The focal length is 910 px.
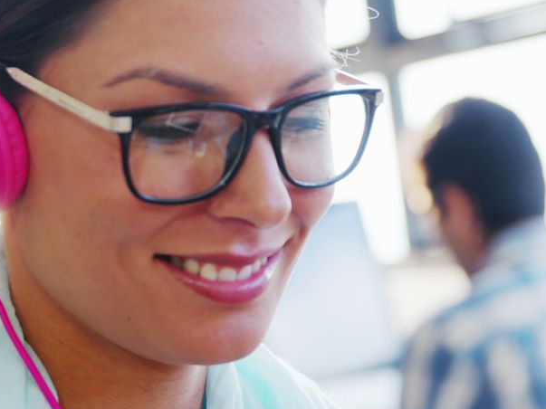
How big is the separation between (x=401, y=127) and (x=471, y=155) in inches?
52.7

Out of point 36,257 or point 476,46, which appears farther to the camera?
point 476,46

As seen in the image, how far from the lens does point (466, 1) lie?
2.95 m

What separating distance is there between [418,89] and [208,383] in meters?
2.45

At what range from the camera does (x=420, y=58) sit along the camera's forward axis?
3.06 meters

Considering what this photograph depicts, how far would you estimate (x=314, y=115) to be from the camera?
70 cm

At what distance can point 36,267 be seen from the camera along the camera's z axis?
0.69 m

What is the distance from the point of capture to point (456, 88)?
2994 mm

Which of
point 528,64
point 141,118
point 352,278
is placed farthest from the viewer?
point 528,64

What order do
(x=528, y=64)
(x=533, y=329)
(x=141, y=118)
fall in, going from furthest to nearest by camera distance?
(x=528, y=64), (x=533, y=329), (x=141, y=118)

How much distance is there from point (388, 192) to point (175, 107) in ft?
8.45

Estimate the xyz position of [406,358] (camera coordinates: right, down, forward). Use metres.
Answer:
(0.23, 0.27, 1.61)

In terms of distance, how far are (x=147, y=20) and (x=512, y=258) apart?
121 cm

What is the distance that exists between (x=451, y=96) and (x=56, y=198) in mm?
2498

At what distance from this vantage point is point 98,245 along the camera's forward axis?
0.64 metres

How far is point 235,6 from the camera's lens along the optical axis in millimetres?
641

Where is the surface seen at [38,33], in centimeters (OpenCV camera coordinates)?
(-17, -13, 66)

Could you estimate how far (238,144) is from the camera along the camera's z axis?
2.14ft

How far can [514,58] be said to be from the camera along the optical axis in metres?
2.87

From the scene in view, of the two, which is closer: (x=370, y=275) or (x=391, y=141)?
(x=370, y=275)

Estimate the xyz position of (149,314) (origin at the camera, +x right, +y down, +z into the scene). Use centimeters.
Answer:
(-9, 8, 65)

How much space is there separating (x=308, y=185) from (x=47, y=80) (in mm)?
211

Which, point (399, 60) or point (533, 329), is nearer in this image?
point (533, 329)
